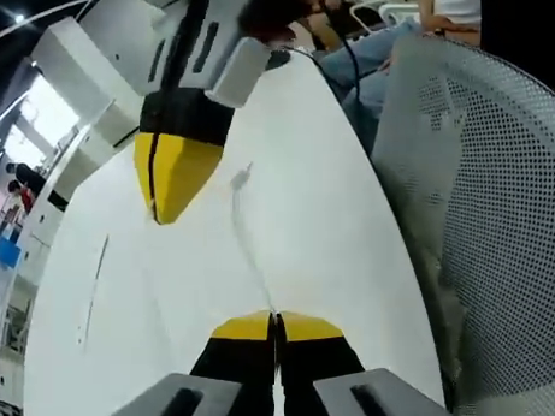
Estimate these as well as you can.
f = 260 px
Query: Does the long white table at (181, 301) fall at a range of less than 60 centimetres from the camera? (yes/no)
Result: yes
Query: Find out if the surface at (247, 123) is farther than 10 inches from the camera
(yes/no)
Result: yes
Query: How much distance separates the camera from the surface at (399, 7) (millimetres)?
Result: about 794 millimetres
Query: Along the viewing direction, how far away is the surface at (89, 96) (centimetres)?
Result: about 289.7 centimetres
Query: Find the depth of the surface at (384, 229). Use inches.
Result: about 10.0 inches
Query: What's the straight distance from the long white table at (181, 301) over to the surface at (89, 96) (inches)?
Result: about 166.3 inches
